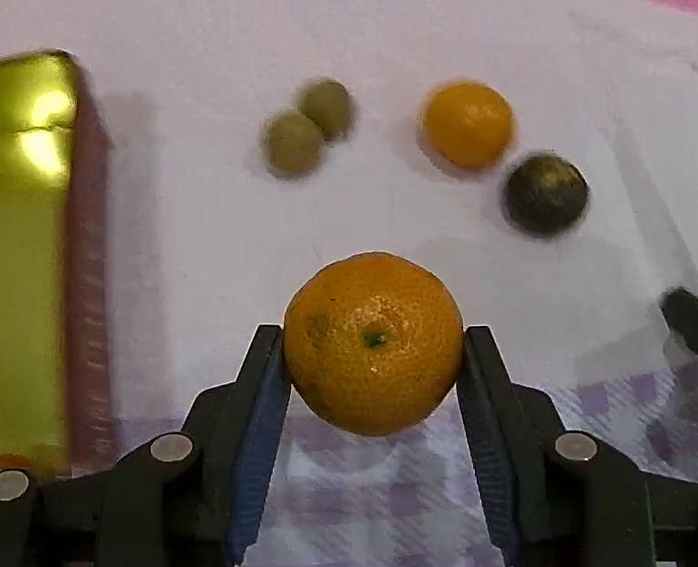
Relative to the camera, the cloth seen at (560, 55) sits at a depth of 10.2 inches.
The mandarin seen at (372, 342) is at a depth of 4.1 inches.
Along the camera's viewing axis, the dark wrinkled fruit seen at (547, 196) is 8.1 inches out.
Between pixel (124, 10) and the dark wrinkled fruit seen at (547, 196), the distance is 9.0 inches.
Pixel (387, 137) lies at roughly 9.2 inches from the camera.
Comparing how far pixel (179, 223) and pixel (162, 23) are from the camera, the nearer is pixel (179, 223).
